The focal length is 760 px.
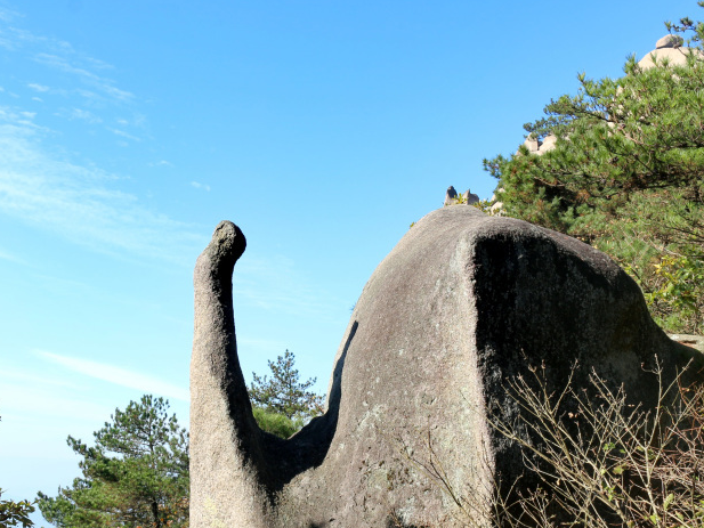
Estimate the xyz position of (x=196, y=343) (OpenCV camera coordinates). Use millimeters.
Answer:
(-1327, 686, 6492)

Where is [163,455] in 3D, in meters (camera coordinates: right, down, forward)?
(-3.64, 3.71, 14.59)

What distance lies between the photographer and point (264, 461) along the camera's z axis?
236 inches

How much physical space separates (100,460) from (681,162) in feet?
38.1

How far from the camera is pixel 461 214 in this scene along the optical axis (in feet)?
22.2

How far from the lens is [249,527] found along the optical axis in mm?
5736

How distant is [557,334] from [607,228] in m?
5.98

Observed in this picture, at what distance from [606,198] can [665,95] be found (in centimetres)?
189

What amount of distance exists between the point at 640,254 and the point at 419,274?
540 centimetres

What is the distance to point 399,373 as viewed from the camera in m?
5.50

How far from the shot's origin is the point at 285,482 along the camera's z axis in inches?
231

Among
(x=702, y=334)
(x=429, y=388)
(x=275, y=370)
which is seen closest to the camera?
(x=429, y=388)

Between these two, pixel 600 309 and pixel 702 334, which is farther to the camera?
pixel 702 334

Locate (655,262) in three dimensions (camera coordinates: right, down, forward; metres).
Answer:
(3.74, -0.01, 9.43)

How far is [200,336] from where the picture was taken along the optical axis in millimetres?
6461

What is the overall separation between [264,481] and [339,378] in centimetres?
128

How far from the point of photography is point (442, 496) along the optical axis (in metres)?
4.95

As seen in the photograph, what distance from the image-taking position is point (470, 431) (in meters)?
4.94

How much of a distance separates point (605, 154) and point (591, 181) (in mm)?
775

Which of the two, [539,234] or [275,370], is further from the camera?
[275,370]

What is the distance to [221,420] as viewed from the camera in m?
6.08

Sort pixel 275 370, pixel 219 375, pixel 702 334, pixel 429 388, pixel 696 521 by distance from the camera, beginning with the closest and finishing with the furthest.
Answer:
pixel 696 521 → pixel 429 388 → pixel 219 375 → pixel 702 334 → pixel 275 370
